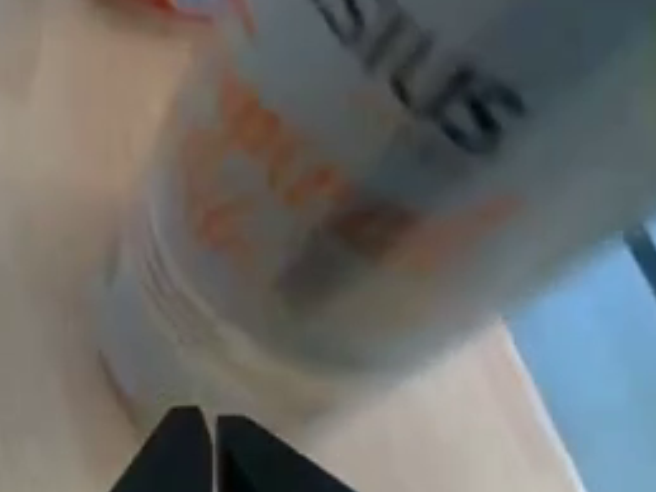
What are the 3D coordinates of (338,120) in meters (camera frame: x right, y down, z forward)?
(0.001, -0.014, 0.095)

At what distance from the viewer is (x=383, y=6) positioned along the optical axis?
0.085m

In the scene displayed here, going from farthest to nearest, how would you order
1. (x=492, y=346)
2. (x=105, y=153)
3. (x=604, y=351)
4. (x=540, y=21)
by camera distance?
(x=604, y=351) → (x=492, y=346) → (x=105, y=153) → (x=540, y=21)

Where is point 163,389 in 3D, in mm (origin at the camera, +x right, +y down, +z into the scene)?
(-29, 25, 142)

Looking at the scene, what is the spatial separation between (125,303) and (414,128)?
6.9 centimetres

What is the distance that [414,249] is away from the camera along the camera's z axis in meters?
0.104

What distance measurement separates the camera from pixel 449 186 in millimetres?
96

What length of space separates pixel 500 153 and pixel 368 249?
0.85 inches

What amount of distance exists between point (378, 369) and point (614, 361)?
1.538 meters

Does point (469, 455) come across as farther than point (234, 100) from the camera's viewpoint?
Yes

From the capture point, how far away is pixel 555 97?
85 mm

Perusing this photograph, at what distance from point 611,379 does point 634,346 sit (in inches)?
4.02

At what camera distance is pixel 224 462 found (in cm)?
8.8

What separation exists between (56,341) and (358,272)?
0.074 m

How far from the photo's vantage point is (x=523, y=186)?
0.309ft

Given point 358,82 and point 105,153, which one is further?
point 105,153

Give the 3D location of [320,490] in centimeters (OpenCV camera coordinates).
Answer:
(-0.1, 2.4, 8.0)

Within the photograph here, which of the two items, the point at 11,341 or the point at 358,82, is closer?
the point at 358,82

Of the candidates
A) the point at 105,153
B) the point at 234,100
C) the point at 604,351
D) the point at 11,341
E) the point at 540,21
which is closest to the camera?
the point at 540,21

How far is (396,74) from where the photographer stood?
8.8cm

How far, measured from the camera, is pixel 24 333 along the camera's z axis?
15.2cm

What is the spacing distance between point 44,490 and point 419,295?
7.8cm

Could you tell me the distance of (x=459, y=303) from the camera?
11.2 cm
